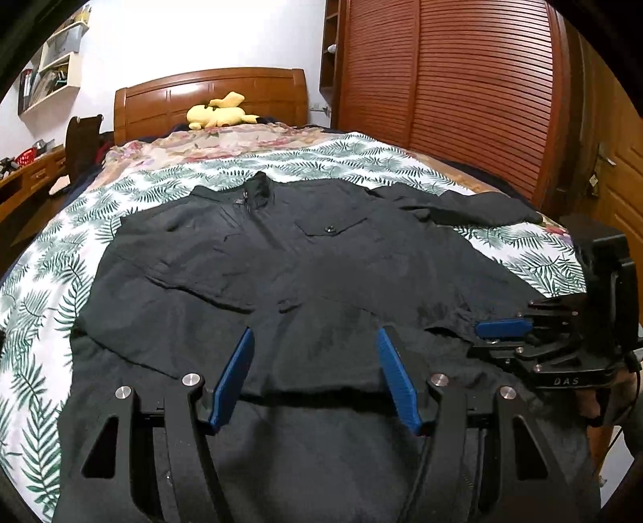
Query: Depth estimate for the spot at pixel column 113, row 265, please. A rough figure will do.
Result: around 9 in
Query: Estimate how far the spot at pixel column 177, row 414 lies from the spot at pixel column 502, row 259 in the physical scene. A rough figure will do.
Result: around 17 in
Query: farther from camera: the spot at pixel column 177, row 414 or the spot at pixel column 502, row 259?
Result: the spot at pixel column 502, row 259
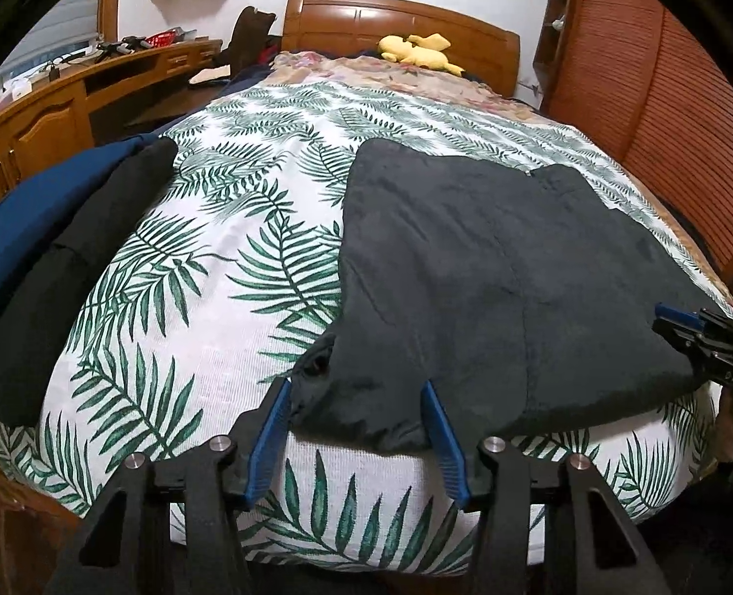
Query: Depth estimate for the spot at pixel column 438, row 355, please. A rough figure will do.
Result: around 5 in
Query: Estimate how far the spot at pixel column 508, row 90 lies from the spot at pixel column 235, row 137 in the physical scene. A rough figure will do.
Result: around 74 in
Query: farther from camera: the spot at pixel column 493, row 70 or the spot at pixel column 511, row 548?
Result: the spot at pixel column 493, row 70
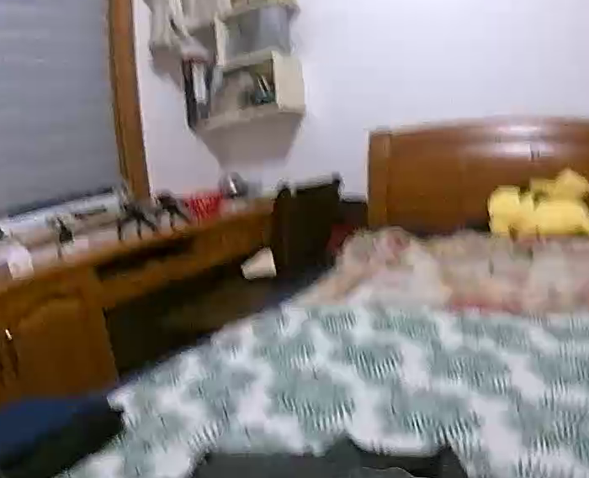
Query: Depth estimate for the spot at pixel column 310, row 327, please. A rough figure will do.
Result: around 47 in
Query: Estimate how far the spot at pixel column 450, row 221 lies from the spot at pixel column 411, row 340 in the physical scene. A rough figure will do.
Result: around 45 in
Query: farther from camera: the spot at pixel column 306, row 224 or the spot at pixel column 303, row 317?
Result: the spot at pixel column 306, row 224
